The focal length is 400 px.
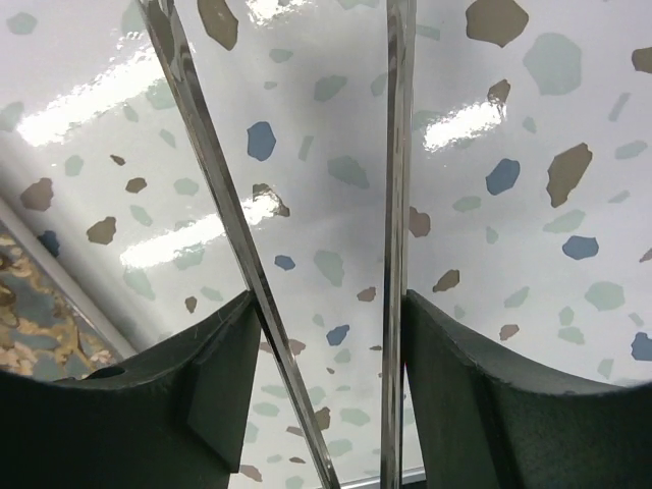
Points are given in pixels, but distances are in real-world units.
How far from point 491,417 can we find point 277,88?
0.13 meters

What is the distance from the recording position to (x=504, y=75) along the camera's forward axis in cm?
14.6

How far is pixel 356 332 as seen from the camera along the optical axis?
0.677 ft

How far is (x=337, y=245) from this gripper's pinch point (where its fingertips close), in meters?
0.04

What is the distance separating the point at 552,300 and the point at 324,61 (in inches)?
5.89

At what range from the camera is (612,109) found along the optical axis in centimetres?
15.0

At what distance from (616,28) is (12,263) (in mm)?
272

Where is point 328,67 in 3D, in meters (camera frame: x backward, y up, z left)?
(-0.149, 0.068, 0.002)

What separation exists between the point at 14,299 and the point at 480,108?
237 millimetres

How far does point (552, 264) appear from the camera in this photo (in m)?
0.18

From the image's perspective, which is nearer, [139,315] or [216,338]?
[216,338]

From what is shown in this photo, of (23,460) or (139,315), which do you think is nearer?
(23,460)

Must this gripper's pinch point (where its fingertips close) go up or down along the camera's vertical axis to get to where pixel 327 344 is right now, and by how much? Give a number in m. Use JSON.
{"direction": "down", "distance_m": 0.032}

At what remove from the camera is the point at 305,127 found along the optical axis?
15.9 centimetres

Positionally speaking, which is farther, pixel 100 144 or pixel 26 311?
pixel 26 311

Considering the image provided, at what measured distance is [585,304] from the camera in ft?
0.63

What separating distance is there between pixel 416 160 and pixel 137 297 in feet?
0.50

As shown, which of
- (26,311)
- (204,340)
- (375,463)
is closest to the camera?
(204,340)

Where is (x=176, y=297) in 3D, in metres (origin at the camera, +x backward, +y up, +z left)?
(-0.203, -0.024, 0.080)

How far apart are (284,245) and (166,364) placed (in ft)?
0.36

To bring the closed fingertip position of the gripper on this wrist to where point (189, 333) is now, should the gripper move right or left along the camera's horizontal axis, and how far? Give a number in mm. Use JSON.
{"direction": "left", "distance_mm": 35}

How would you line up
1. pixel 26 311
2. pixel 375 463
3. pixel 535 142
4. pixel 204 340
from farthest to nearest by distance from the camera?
pixel 375 463, pixel 26 311, pixel 535 142, pixel 204 340

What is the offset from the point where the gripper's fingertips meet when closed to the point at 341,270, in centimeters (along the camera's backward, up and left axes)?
(-4.0, 0.9, -0.5)

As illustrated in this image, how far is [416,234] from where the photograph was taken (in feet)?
0.59

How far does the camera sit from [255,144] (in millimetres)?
164

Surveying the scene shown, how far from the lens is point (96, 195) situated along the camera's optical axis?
17.8 cm

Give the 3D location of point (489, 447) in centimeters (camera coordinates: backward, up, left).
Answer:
(-6.6, -3.3, -2.6)
